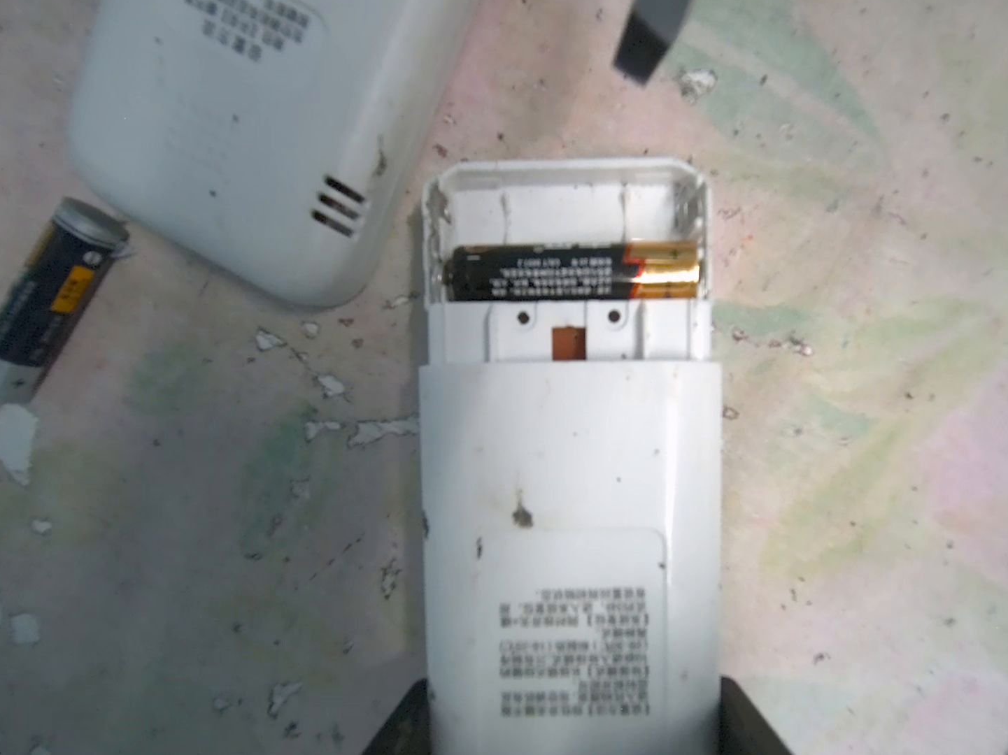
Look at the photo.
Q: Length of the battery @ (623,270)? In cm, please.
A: Lengthwise, the battery @ (623,270) comes in at around 4.6 cm.
